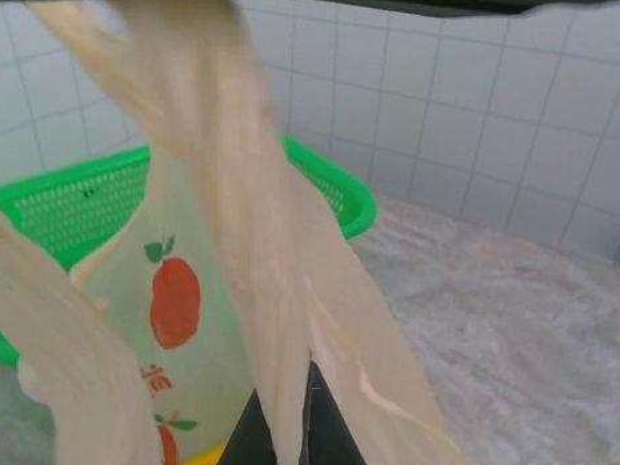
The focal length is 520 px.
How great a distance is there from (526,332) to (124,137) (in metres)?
0.588

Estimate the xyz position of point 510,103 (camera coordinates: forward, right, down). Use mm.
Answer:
(659, 250, -162)

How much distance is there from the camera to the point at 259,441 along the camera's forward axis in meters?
0.067

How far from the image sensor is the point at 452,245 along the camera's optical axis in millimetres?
632

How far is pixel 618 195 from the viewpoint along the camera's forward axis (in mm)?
653

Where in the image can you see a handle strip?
(259,291)

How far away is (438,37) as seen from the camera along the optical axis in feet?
2.164

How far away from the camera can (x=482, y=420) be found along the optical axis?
1.452 feet

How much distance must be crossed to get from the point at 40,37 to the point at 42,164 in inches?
6.13

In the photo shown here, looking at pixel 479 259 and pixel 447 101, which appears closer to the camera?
pixel 479 259

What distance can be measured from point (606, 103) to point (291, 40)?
0.419 m

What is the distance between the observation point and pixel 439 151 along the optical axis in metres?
0.736

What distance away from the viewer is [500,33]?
0.622 metres

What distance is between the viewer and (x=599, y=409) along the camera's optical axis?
17.97 inches

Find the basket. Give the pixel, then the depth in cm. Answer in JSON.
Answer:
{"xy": [86, 211], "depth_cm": 57.1}

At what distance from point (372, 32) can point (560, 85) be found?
0.243 m

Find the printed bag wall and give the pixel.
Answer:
(175,304)

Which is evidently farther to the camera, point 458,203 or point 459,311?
point 458,203

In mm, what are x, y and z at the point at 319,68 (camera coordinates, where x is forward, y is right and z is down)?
(761, 13, -241)

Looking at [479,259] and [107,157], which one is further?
[479,259]
